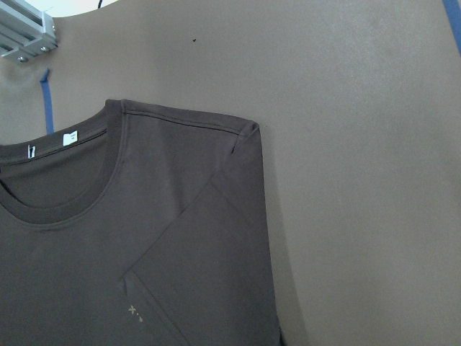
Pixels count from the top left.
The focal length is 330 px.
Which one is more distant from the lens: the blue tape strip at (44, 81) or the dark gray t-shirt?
The blue tape strip.

